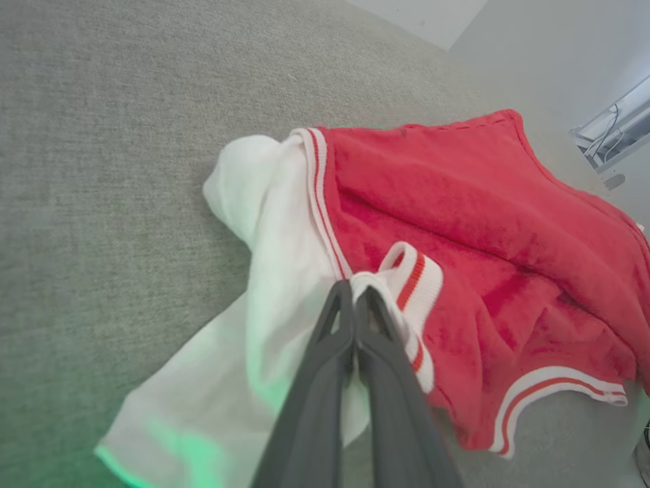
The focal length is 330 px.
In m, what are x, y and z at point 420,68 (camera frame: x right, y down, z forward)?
(0.084, -0.156, 0.284)

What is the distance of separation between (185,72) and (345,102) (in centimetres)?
9.2

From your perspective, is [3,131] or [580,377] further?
[580,377]

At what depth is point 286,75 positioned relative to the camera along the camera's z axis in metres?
0.201

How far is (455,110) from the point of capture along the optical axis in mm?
273

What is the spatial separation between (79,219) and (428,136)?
0.191m

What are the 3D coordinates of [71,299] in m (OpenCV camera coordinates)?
(-0.078, 0.017, 0.110)

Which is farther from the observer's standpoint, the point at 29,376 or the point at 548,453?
the point at 548,453

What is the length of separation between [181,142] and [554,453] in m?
0.257

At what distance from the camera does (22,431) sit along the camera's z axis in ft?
0.308

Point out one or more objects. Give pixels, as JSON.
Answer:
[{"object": "garment", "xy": [481, 223]}]

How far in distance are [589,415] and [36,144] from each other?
0.324 m

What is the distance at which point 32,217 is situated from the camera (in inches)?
4.53

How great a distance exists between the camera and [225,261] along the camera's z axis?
0.133 meters

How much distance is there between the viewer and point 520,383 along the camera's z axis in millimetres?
171

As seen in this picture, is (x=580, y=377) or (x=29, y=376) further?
(x=580, y=377)

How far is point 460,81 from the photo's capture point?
0.311 m

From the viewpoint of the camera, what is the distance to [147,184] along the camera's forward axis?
0.442ft
